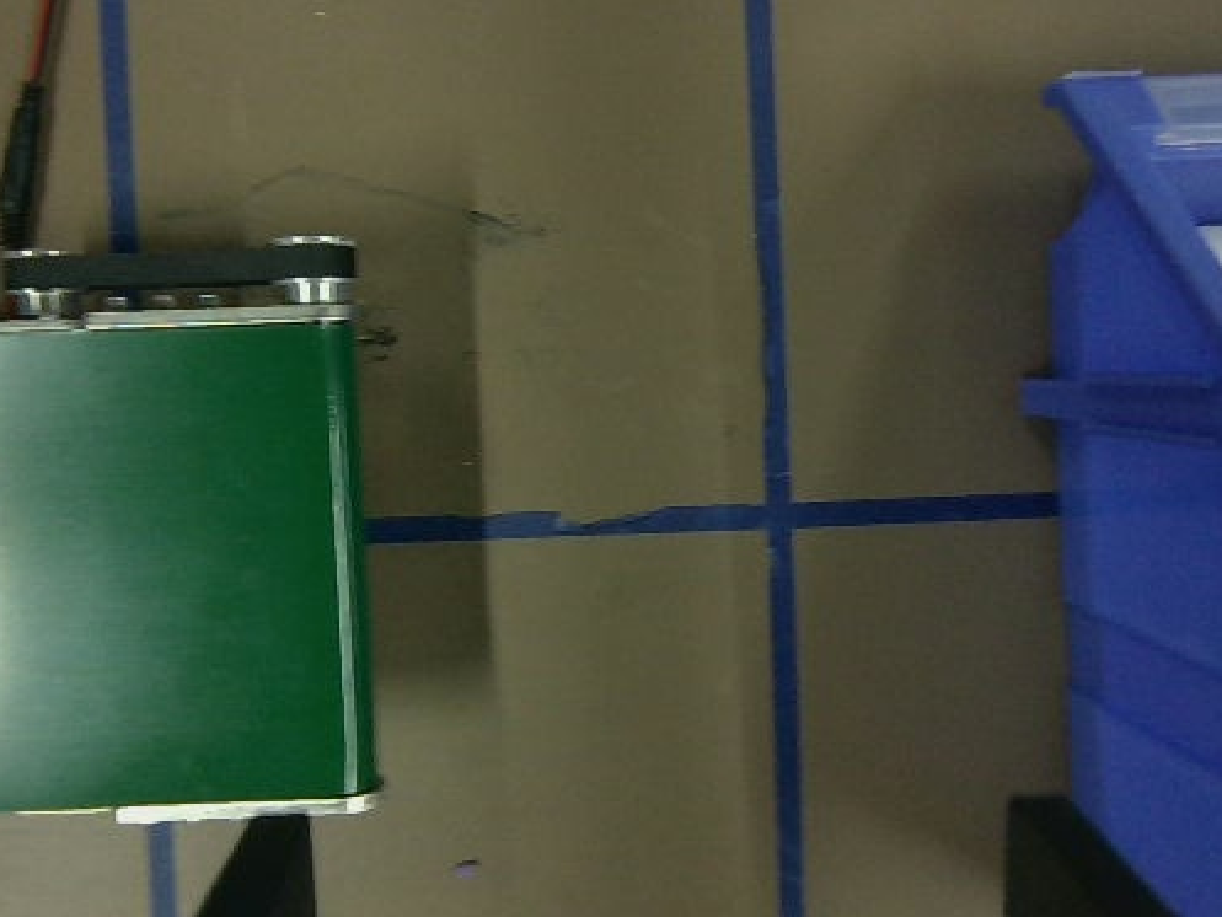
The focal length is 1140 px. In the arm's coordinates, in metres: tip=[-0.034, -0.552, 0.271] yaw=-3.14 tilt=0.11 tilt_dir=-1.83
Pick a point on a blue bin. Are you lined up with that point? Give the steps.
Blue bin: pixel (1164, 389)
Going straight down, the gripper lands at: (581, 576)
Gap right in the image ~ 0.172 m
Gap up in the image ~ 0.065 m
Image right, in the arm's axes = (cos(yaw), sin(yaw)) = (cos(-3.14), sin(-3.14)) = (-1.000, -0.002)
Image up, in the arm's axes = (-sin(yaw), cos(yaw)) = (0.002, -1.000)
Move = gap right * image right + gap up * image up = 0.172 * (-1.000, -0.002) + 0.065 * (0.002, -1.000) = (-0.172, -0.065) m
Goal = tip + move = (-0.034, -0.552) + (-0.172, -0.065) = (-0.206, -0.617) m
Distance to move = sqrt((-0.172)**2 + (-0.065)**2) = 0.184 m
Lined up (within 0.02 m)? 0.184 >= 0.02, so no
